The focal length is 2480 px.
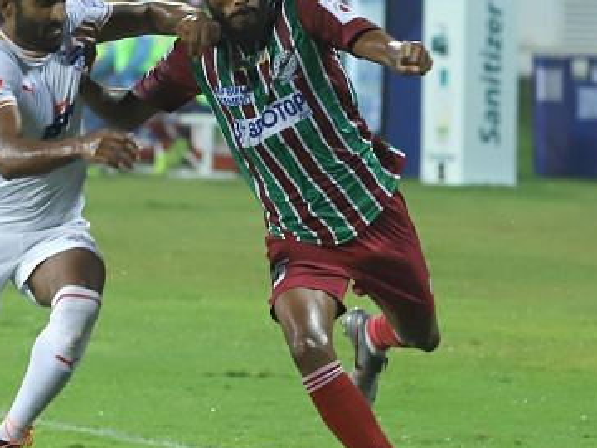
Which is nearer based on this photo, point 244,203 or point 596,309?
point 596,309

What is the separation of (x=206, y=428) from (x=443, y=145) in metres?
13.9

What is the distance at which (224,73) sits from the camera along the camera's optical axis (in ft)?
24.4

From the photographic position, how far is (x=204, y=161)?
81.6 feet

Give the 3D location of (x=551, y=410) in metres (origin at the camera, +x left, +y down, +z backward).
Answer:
(-1.05, 0.78, -10.34)

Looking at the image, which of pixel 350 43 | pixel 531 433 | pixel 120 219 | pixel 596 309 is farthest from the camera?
pixel 120 219

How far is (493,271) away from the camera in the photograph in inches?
635

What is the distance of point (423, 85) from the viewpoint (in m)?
24.0

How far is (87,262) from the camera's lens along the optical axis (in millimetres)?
7562

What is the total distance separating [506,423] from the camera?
995cm

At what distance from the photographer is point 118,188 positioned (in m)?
23.1

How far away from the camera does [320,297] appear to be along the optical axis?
24.5 feet

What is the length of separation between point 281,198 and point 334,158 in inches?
8.2

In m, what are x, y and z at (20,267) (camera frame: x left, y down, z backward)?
(0.85, 0.13, -7.58)

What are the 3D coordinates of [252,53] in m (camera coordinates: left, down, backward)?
(0.14, -0.50, -7.38)

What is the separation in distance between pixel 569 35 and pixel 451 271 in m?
23.3

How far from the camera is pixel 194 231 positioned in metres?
18.7

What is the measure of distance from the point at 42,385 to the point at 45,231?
0.52 meters

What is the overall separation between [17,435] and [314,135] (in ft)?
4.17

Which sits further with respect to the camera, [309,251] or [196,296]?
[196,296]

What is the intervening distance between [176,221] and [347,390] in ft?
40.6

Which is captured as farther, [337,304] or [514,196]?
[514,196]

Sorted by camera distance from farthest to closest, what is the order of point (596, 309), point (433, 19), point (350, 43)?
point (433, 19), point (596, 309), point (350, 43)
